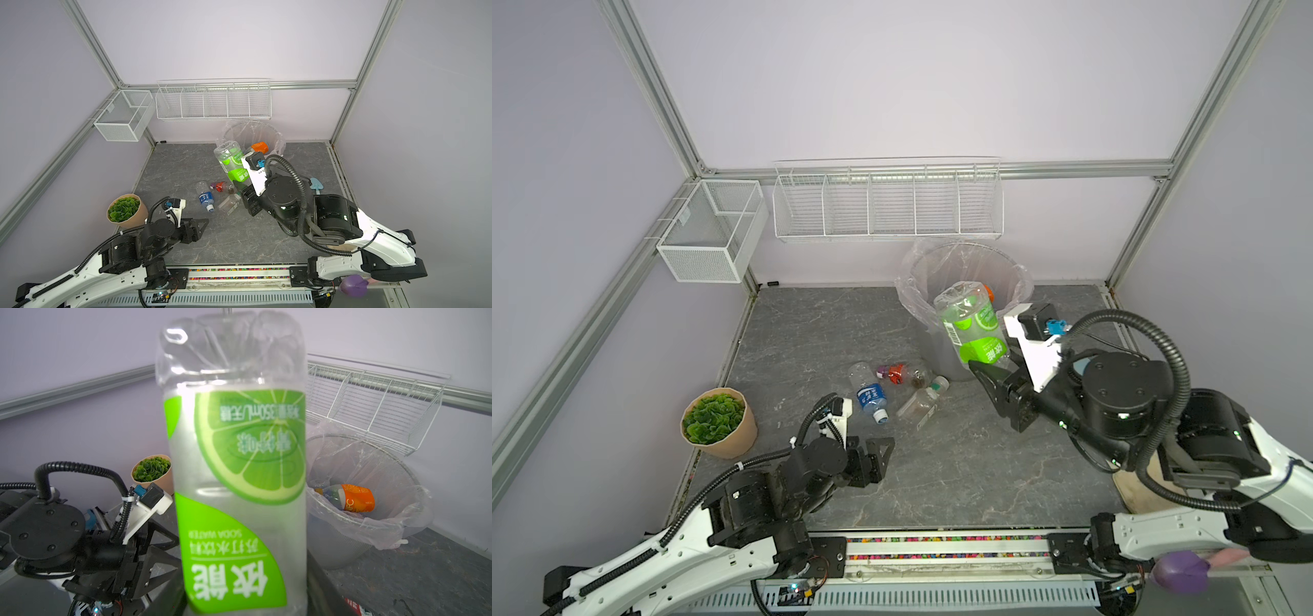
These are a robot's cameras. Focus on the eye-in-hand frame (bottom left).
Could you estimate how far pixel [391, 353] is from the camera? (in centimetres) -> 47.2 centimetres.
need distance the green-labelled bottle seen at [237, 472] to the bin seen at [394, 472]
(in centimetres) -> 51.1 centimetres.
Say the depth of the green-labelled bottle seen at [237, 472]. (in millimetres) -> 55 millimetres.
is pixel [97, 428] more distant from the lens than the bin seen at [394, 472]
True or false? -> True.
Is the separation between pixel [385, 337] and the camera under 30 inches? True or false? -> True.
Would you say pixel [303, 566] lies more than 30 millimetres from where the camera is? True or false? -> True.
